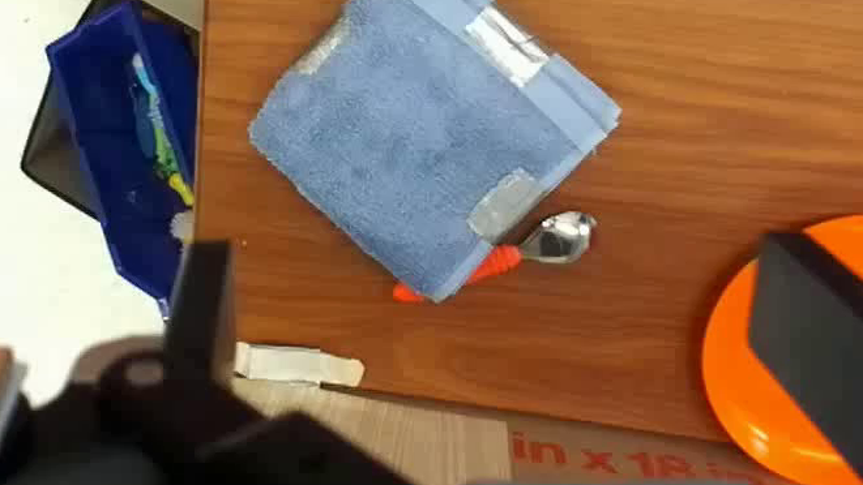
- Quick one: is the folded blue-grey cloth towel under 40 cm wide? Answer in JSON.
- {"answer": true}
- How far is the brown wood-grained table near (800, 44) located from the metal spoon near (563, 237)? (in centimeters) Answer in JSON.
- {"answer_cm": 17.7}
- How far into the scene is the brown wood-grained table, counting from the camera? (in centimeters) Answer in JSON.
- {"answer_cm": 55.4}
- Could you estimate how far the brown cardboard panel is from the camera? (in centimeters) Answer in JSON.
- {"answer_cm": 61.3}
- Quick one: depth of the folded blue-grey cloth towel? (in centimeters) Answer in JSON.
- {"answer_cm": 56.7}
